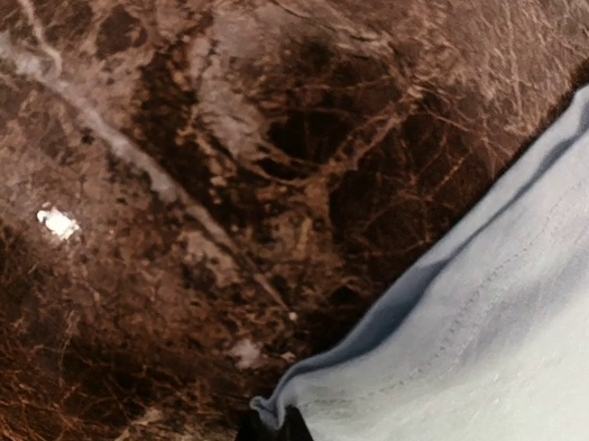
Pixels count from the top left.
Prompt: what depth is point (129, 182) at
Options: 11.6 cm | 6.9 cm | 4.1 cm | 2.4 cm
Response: 6.9 cm

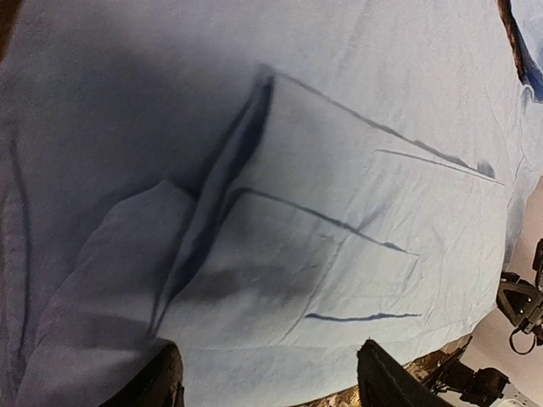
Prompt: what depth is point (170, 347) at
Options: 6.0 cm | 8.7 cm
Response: 8.7 cm

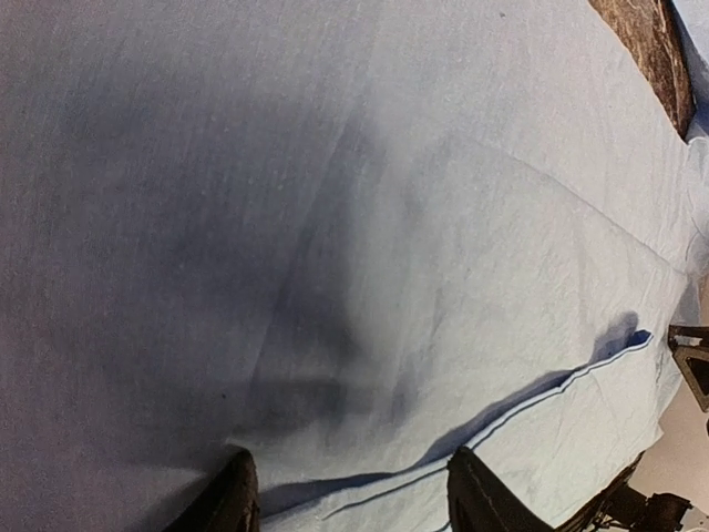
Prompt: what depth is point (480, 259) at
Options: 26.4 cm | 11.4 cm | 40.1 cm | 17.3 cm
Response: 11.4 cm

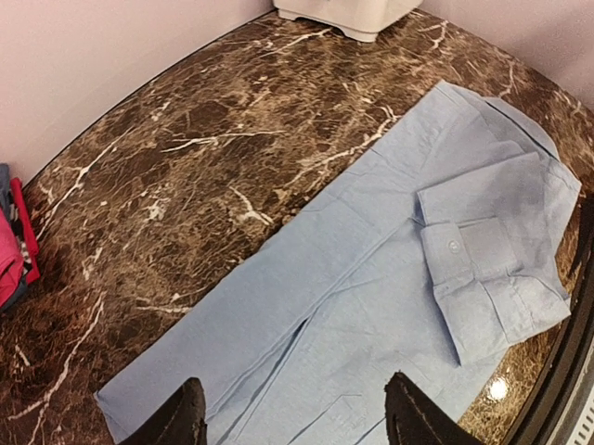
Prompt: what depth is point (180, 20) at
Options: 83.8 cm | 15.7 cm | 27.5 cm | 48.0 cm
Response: 48.0 cm

